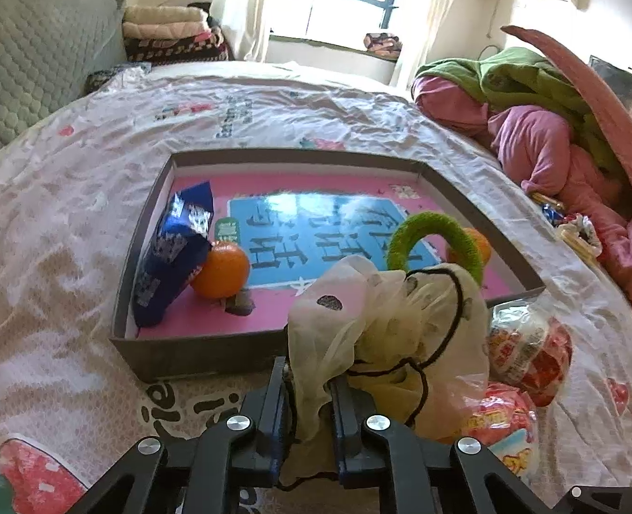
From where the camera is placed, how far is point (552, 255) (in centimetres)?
32.6

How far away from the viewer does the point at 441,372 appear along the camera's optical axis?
0.306 feet

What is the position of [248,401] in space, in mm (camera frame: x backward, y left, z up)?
(-85, 22, -46)

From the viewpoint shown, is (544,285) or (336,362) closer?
(336,362)

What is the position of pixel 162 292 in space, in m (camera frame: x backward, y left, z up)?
(-0.137, 0.080, -0.017)

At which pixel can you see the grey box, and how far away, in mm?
(202,358), 125 mm

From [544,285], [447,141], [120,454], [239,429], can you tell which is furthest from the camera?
[447,141]

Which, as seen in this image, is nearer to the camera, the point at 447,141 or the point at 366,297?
the point at 366,297

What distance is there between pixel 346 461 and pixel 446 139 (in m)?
0.680

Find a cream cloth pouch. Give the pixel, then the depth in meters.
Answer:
[388, 310], 0.105 meters

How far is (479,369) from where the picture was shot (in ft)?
0.304

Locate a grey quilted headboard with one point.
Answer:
(6, 82)

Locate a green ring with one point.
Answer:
(430, 239)

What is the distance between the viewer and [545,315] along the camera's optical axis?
0.139 meters

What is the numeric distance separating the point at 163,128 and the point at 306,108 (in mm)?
301

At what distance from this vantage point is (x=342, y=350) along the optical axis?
0.095 m

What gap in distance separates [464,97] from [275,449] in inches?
41.18

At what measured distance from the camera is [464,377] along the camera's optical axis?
0.301 ft

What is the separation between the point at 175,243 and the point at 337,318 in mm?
83

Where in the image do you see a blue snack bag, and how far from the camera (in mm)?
(173, 259), 130 mm

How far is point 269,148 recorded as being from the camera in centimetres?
30.0

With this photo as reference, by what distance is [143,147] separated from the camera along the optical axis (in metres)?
0.322
